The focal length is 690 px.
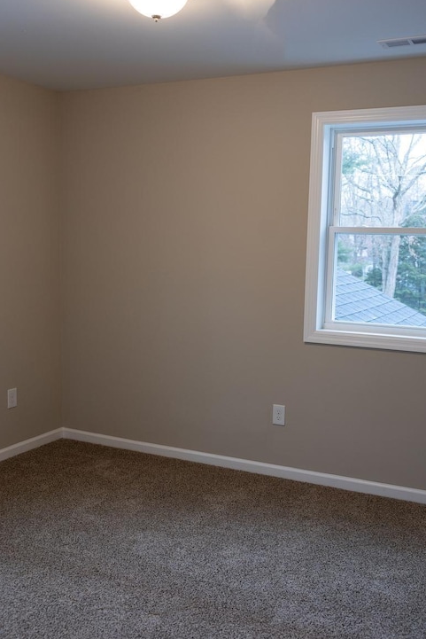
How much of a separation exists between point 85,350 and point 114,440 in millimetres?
665

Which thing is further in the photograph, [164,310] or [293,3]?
[164,310]

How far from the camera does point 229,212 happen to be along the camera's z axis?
14.0 feet

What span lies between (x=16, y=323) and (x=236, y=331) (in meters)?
1.45

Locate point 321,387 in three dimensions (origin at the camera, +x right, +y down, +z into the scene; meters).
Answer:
(0.64, 0.41, 4.12)

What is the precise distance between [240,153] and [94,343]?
1646 mm

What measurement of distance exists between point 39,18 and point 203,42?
0.79m

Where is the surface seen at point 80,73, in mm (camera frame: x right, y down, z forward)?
(-788, -1457, 4184)

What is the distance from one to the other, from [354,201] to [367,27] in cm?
110

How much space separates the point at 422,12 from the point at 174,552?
261 centimetres

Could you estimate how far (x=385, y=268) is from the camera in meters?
4.03

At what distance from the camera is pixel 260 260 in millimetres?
4212

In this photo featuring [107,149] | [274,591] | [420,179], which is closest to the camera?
[274,591]

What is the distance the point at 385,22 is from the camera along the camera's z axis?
122 inches

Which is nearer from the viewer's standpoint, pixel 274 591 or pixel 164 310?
pixel 274 591

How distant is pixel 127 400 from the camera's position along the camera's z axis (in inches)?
187

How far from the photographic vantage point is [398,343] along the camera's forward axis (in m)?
3.88

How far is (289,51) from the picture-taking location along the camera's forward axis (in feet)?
11.9

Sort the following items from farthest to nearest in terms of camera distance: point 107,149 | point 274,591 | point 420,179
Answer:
point 107,149 → point 420,179 → point 274,591

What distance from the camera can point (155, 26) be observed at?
3.23 m

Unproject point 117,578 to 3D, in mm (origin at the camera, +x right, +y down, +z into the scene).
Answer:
(-414, 1118, 2957)

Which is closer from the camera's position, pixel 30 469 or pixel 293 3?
pixel 293 3

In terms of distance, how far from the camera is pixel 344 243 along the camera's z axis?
13.6 ft
